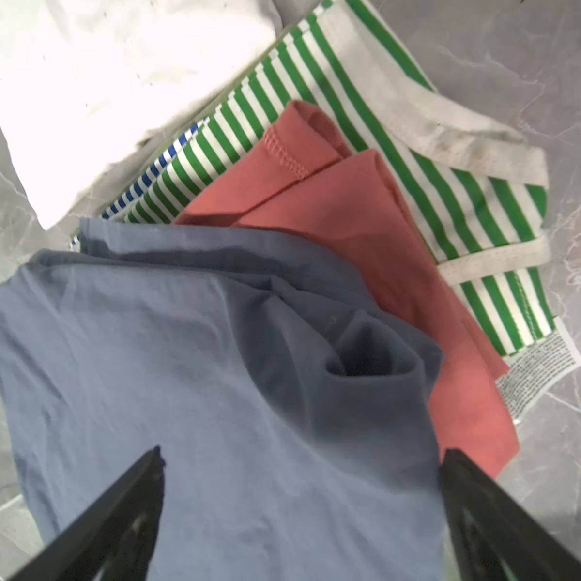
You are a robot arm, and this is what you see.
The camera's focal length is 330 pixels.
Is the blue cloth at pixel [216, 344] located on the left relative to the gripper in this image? yes
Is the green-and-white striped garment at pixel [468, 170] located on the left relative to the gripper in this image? no
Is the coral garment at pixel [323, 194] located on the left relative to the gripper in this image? no
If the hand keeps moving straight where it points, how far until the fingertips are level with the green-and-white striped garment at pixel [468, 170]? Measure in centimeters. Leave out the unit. 7.7
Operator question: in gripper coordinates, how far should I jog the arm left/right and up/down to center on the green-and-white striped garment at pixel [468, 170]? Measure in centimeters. right: 7.2 / up: 6.7
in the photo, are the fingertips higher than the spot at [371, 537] yes
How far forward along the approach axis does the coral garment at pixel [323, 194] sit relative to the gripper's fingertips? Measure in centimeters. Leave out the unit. 6.6
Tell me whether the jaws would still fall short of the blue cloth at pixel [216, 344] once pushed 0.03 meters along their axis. yes
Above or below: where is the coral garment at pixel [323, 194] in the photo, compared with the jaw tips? above
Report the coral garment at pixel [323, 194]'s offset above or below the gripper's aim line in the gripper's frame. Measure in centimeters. up: 6.1
